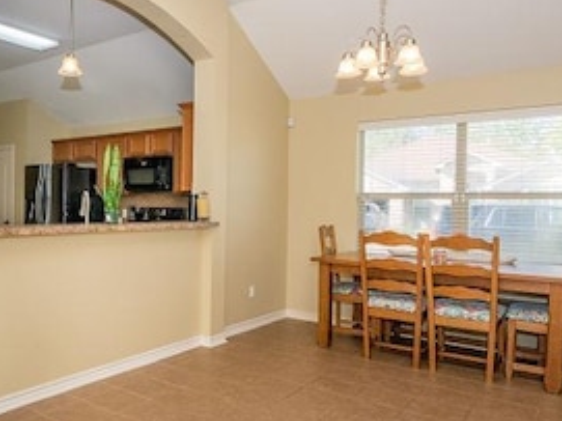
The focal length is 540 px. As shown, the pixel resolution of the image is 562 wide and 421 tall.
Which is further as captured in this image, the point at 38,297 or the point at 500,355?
the point at 500,355

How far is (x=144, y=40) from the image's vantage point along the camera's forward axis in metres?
5.98

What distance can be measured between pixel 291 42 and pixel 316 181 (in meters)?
1.51

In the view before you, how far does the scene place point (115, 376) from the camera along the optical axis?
367cm

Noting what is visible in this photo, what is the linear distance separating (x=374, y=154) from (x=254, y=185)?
1.30m

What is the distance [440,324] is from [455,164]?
1.70 m

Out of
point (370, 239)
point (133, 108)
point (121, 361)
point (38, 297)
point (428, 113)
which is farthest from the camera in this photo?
point (133, 108)

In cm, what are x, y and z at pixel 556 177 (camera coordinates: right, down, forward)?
(217, -28, 527)

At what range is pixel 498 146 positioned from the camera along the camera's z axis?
545 centimetres

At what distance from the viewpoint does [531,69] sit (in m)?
5.29

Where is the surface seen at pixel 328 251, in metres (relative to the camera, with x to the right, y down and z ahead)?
(0.35, 0.38, 5.15)

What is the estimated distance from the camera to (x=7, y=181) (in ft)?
26.6

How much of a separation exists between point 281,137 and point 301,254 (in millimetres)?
1286

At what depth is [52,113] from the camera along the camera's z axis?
7.85 meters

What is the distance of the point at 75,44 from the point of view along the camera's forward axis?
6091 millimetres

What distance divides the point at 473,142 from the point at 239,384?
3212 mm

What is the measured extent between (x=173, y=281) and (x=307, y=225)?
84.4 inches

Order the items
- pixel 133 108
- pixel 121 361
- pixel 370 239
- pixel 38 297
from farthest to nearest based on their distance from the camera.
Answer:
pixel 133 108, pixel 370 239, pixel 121 361, pixel 38 297

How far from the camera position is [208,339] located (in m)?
4.66

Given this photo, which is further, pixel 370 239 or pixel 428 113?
pixel 428 113

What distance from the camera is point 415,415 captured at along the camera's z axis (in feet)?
11.7

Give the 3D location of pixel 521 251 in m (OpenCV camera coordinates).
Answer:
(1.96, 0.36, 5.40)

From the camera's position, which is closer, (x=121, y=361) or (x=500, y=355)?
(x=121, y=361)
